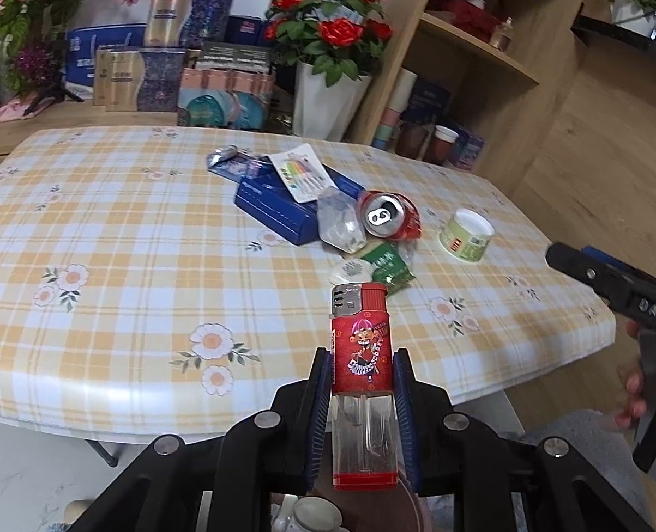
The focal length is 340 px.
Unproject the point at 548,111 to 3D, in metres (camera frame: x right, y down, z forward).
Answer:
(0.623, -0.453, 0.737)

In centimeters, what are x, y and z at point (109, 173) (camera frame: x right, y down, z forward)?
(-33.9, -14.1, 42.2)

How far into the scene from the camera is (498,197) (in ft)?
2.61

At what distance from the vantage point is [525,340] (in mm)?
384

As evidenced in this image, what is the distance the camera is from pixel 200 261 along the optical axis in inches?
13.57

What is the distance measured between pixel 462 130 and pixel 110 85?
1.01 m

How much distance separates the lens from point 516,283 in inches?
19.15

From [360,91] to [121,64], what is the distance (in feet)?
1.99

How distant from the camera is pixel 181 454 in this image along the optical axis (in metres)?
0.06

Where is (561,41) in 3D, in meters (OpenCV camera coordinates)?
(0.611, -0.620, 0.586)

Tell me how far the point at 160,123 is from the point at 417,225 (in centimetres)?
62.3

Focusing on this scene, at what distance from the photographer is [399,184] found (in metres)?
0.64

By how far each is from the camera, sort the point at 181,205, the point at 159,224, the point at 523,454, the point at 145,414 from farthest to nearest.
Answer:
the point at 181,205 > the point at 159,224 > the point at 145,414 > the point at 523,454

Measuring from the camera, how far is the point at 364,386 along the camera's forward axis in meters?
0.11

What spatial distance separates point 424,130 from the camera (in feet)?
2.73

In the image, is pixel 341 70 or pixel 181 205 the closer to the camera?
pixel 181 205

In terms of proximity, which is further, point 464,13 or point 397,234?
point 464,13

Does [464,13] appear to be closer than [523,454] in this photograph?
No

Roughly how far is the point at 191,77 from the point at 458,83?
0.88 meters

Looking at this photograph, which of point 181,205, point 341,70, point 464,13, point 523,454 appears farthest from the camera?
point 464,13

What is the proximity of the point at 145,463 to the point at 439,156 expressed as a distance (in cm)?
93.5

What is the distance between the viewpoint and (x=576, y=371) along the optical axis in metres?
0.68

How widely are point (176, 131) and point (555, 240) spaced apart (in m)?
0.98
